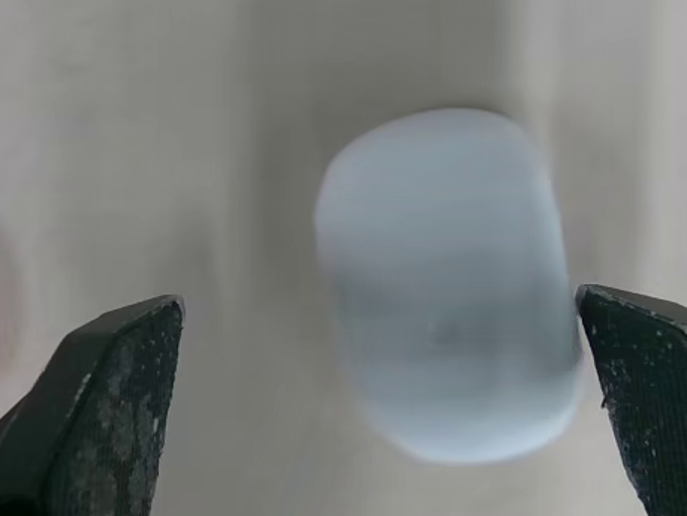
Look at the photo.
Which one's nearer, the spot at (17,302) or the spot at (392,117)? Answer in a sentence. Of the two, the spot at (17,302) and the spot at (392,117), the one nearest the camera is the spot at (392,117).
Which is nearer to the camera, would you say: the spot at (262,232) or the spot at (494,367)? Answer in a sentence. Comparing the spot at (262,232) and the spot at (494,367), the smaller distance from the camera belongs to the spot at (494,367).
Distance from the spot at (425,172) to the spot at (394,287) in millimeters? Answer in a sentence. Between the spot at (394,287) and the spot at (425,172), the distance is 22 mm.
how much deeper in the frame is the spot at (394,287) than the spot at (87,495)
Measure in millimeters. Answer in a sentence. Along the optical axis, the spot at (394,287) is offset behind the spot at (87,495) by 43 mm.
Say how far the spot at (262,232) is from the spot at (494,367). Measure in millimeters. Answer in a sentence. The real-world distance between the spot at (262,232) and the spot at (494,367) is approximately 56 mm.
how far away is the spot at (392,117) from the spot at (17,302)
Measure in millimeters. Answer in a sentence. As the crow flies, the spot at (17,302) to the spot at (392,117) is 101 mm.
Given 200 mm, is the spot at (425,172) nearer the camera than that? yes
